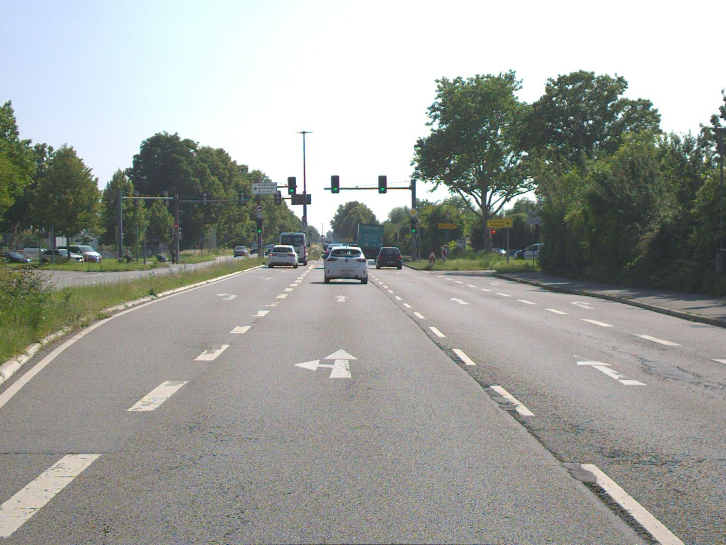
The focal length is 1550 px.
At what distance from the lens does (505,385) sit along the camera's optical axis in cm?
1715

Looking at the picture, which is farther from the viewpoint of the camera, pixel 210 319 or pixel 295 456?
pixel 210 319

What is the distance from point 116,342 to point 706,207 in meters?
30.8

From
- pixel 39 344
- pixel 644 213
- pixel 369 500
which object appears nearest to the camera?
pixel 369 500

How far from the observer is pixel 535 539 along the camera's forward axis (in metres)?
8.42

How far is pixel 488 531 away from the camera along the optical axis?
28.7ft

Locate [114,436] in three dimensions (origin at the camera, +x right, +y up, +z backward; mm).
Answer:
(-2027, -1322, -12665)

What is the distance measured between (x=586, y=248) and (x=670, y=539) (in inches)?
2480

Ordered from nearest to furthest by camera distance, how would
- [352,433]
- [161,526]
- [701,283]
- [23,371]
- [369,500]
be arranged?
[161,526], [369,500], [352,433], [23,371], [701,283]

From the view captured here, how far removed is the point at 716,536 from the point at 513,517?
1.21 meters

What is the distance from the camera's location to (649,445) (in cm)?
1240

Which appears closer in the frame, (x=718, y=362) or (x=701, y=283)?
(x=718, y=362)

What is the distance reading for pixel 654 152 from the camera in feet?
195

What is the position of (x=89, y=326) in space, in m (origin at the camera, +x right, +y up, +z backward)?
(-4.53, -0.88, -25.75)

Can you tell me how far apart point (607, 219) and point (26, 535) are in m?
59.1

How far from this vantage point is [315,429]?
13.1 meters

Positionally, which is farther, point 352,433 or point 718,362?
point 718,362

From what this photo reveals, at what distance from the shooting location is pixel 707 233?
163 ft

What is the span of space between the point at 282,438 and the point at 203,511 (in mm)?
3181

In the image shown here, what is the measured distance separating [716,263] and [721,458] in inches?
1463

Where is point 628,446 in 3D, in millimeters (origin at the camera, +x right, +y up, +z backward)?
(2128, -1383, -12466)

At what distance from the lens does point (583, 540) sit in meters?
8.45

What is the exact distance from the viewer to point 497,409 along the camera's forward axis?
14762mm
